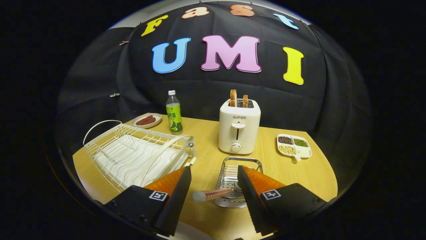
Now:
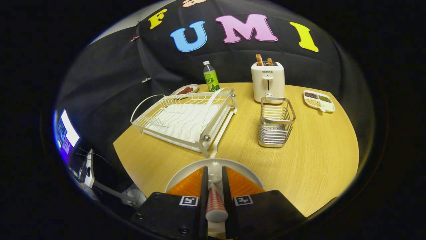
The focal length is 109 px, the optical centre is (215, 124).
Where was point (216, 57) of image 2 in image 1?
[188, 85]
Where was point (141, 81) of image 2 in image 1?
[109, 95]
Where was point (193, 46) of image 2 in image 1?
[169, 67]
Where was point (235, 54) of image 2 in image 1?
[208, 85]
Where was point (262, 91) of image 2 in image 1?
[229, 140]
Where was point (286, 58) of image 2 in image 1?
[264, 93]
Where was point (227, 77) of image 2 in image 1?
[194, 111]
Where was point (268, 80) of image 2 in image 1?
[238, 129]
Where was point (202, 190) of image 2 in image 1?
on the gripper
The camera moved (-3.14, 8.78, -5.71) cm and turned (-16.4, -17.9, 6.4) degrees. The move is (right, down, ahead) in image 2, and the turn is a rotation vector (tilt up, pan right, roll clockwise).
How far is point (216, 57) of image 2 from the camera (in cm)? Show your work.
Same point in image 1: (188, 85)
Lens distortion: too large to triangulate
Depth ≈ 59.8 cm
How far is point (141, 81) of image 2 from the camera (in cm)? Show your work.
Same point in image 1: (109, 95)
Lens distortion: too large to triangulate
Depth ≈ 79.6 cm
